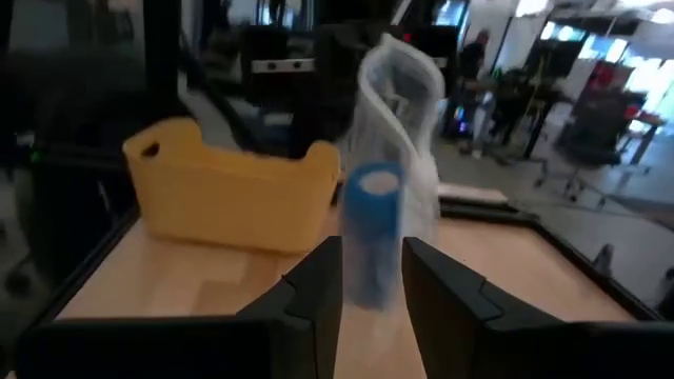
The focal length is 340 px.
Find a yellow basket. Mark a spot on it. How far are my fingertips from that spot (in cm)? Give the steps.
Where the fingertips would meet: pixel (373, 249), depth ≈ 10.9 cm
Yellow basket: pixel (237, 199), depth ≈ 41.7 cm
Ahead = object depth - fingertip depth = 41.7 - 10.9 = 30.8 cm
Right of the fingertips ≈ -13.7 cm
Down from the fingertips ≈ -0.9 cm
Straight-line distance = sqrt(ahead^2 + right^2 + down^2) = sqrt(30.8^2 + (-13.7)^2 + (-0.9)^2) = 33.7 cm
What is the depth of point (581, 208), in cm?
333.8
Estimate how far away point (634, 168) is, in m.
3.82
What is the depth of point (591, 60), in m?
3.81
